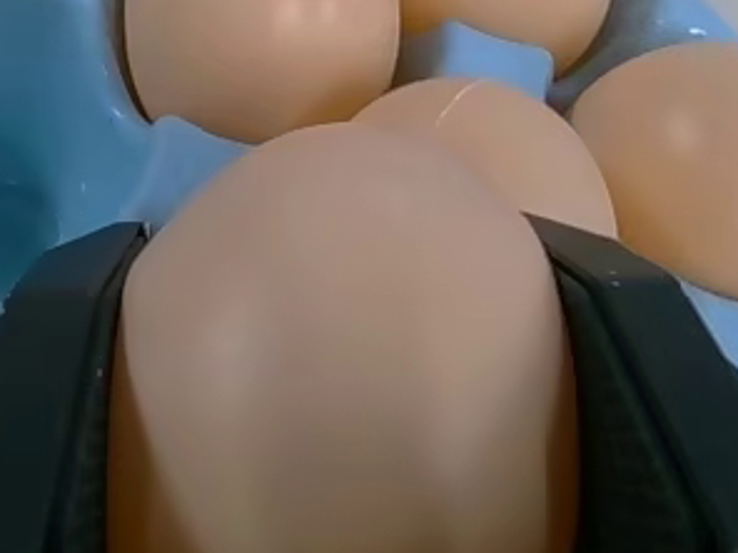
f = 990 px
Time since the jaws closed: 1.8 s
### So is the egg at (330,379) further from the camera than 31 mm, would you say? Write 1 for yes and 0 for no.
1

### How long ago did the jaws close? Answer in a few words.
1.8 s

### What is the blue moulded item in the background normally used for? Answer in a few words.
holding and protecting eggs

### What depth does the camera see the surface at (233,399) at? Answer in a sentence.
Along the camera's viewing axis, the surface at (233,399) is 67 mm out.

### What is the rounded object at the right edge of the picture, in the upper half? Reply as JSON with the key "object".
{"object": "egg"}

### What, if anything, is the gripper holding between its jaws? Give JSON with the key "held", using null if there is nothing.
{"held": "egg"}

